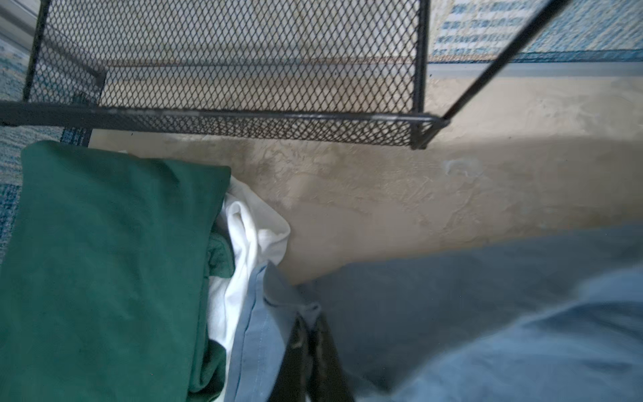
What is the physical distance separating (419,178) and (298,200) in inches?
4.48

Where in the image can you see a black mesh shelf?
(226, 69)

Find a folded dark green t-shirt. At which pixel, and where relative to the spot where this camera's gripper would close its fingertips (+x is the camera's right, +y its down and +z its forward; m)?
[104, 260], offset (-0.172, 0.002, 0.095)

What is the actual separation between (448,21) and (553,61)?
0.11 m

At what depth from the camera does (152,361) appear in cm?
16.9

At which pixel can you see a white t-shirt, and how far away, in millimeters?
(254, 229), 183 millimeters

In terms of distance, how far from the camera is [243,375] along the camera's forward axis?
0.17 meters

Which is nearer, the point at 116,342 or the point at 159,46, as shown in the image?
the point at 116,342

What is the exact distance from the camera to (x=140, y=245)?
189mm

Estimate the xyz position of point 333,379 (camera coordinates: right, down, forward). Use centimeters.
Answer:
(0.7, 4.7, 6.1)

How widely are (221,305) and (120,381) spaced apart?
8.5 centimetres

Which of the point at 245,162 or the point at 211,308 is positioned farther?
the point at 245,162

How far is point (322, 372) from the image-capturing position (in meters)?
0.06

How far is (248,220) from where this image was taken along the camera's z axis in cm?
18.0

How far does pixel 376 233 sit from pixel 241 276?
0.400 ft

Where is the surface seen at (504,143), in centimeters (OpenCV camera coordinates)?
(17.2, -4.2, 19.7)

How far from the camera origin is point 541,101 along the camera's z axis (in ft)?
0.65

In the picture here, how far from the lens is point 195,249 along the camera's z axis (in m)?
0.17

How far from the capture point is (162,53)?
27.1cm

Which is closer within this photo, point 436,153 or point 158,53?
point 436,153
